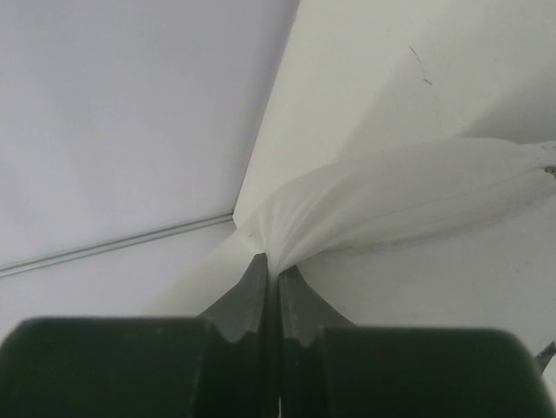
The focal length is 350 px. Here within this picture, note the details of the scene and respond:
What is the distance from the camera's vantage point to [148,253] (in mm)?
1103

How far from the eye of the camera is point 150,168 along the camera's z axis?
0.834 meters

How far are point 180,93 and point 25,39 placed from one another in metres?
0.253

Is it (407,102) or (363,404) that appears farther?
(407,102)

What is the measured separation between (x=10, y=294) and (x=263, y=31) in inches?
36.76

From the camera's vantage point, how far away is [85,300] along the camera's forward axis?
3.213ft

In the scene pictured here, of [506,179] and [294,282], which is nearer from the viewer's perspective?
[294,282]

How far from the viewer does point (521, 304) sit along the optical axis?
25.3 centimetres

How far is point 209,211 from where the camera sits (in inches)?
44.88

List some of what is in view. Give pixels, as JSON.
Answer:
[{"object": "pillow", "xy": [391, 207]}]

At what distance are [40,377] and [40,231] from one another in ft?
3.284

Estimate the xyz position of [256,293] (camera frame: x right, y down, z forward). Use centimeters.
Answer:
(-0.6, 2.3, 9.4)

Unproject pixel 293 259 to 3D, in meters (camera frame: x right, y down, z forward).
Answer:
(0.006, 0.019, 0.130)

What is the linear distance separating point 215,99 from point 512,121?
550mm

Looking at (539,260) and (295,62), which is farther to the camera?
(295,62)

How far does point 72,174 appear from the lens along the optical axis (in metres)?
0.739

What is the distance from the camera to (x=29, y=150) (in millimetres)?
641

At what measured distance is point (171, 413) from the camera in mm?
28
